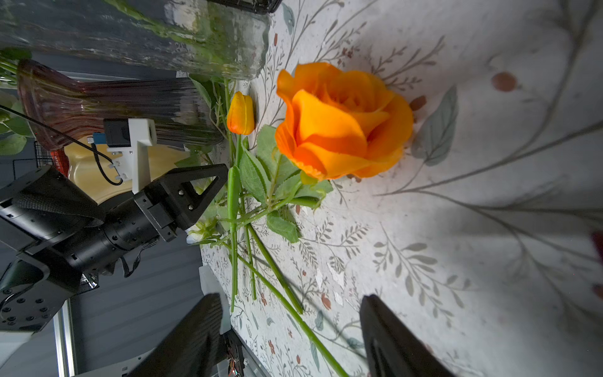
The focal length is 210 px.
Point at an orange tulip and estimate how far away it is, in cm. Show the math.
Pixel: (239, 119)
Opposite edges: (228, 113), (253, 113)
Size in the image = 253 − 228 = 25 px
True size ≈ 2.9 cm
Depth = focal length × true size / size in the image = 210 × 2.9 / 25 = 24.4 cm
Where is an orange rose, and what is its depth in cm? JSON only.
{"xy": [344, 131], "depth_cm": 9.1}
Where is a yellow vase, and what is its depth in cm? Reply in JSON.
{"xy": [84, 174], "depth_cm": 36.8}
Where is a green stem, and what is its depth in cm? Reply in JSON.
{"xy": [304, 326], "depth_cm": 21.0}
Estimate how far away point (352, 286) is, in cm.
15.8
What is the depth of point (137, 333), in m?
0.67
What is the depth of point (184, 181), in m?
0.26
